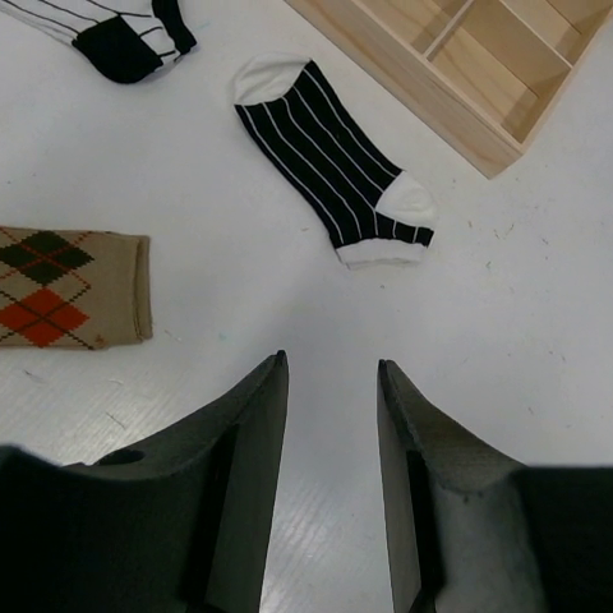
Q: If the argyle sock at 41,284 were nudged slightly to the left from the camera's view, would the argyle sock at 41,284 and the black striped sock at 335,160 end up closer together or further apart?
A: Further apart
Q: As seen from the camera, a string stretched from the argyle sock at 41,284 to the gripper would run in which direction, left or right?
A: Right
